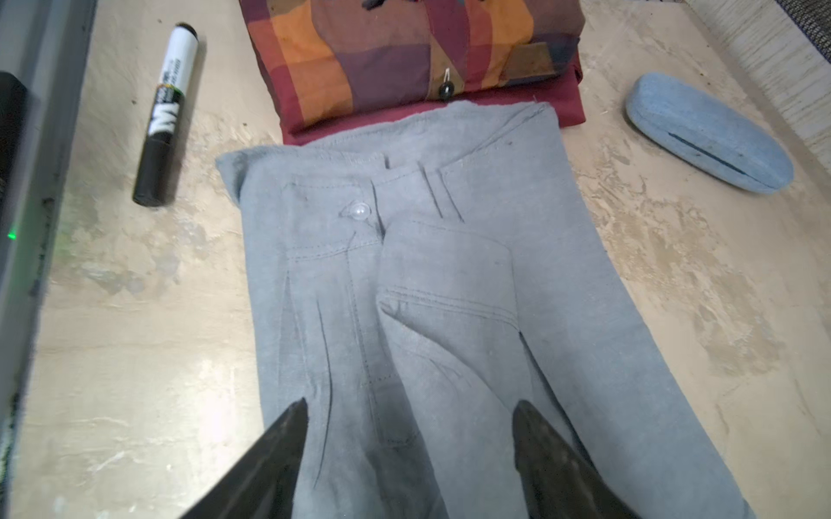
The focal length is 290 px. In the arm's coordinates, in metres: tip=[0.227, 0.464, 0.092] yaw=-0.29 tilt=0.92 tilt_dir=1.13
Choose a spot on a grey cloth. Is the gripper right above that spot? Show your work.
Grey cloth: pixel (439, 298)
Where the gripper would land: (384, 414)
Error right in the picture ≈ 0.024 m
Error up in the picture ≈ 0.052 m
Picture right, in the arm's axes = (cos(yaw), sin(yaw)) = (cos(-0.29), sin(-0.29)) = (0.958, -0.286)
Picture up, in the arm's axes = (-sin(yaw), cos(yaw)) = (0.286, 0.958)
Move = error right × picture right + error up × picture up = 0.024 × (0.958, -0.286) + 0.052 × (0.286, 0.958) = (0.038, 0.043) m
Goal = tip + move = (0.227, 0.464) + (0.038, 0.043) = (0.265, 0.507) m
Distance to move = √(0.038² + 0.043²) = 0.057 m
Lined up (within 0.02 m)? 0.057 ≥ 0.02, so no
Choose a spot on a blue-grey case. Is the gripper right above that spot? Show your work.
Blue-grey case: pixel (682, 117)
Where the gripper would land: (384, 414)
Error right in the picture ≈ 0.260 m
Error up in the picture ≈ 0.221 m
Picture right, in the arm's axes = (cos(yaw), sin(yaw)) = (cos(-0.29), sin(-0.29)) = (0.958, -0.286)
Picture up, in the arm's axes = (-sin(yaw), cos(yaw)) = (0.286, 0.958)
Move = error right × picture right + error up × picture up = 0.260 × (0.958, -0.286) + 0.221 × (0.286, 0.958) = (0.312, 0.137) m
Goal = tip + move = (0.227, 0.464) + (0.312, 0.137) = (0.539, 0.601) m
Distance to move = √(0.312² + 0.137²) = 0.341 m
Lined up (within 0.02 m)? 0.341 ≥ 0.02, so no
